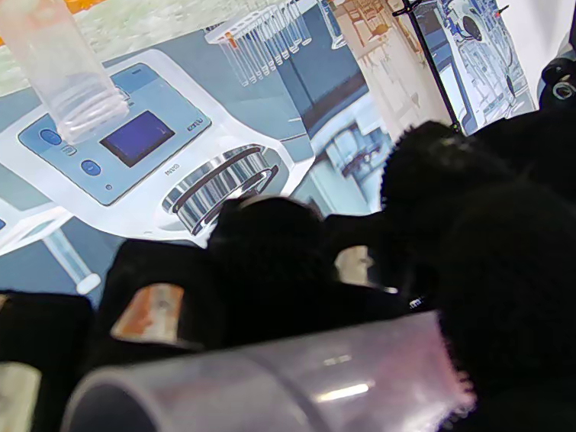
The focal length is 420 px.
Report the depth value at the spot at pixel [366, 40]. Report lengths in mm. Approximately 2444 mm.
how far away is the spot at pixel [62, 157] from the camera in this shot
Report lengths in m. Approximately 0.577 m.
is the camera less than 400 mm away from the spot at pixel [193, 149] No.
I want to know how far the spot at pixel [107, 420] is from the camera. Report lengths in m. Approximately 0.061 m.
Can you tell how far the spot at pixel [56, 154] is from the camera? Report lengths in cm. Approximately 57.1 cm.
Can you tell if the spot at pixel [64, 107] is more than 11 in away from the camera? No.
